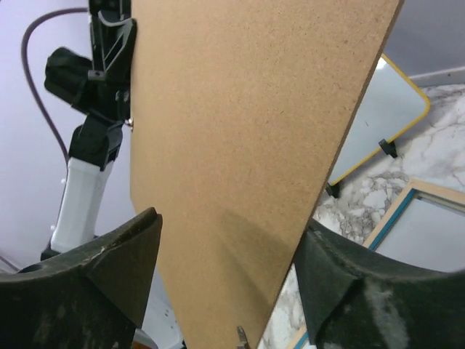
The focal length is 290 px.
- How deep is the brown backing board located at [249, 87] relative to the fingertips, in the gripper's pointing direction?
- 3.3 centimetres
- Left or right: where is the brown backing board located at [249, 87] relative to the jaws?
- right
